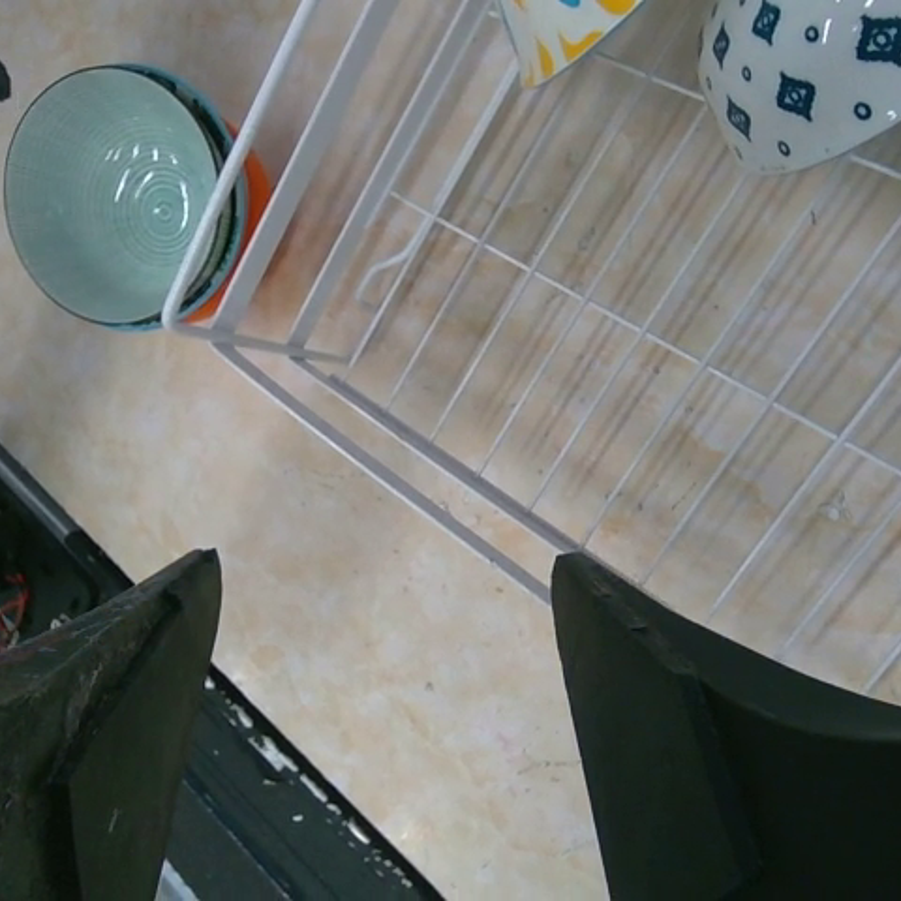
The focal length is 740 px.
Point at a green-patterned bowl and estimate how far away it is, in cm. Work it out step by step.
Position in the image: (111, 167)
Opposite edges: (53, 299), (150, 79)
Apparent size = √((150 − 53)² + (299 − 79)²) = 240 px
True size ≈ 11.2 cm
Distance = focal length × true size / apparent size = 740 × 11.2 / 240 = 34.5 cm
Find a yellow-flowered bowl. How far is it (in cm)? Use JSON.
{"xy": [552, 32], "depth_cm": 22.7}
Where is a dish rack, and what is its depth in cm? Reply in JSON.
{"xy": [616, 346], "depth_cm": 33.0}
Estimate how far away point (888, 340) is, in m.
0.282
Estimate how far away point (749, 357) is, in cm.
30.5
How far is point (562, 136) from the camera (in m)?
0.339
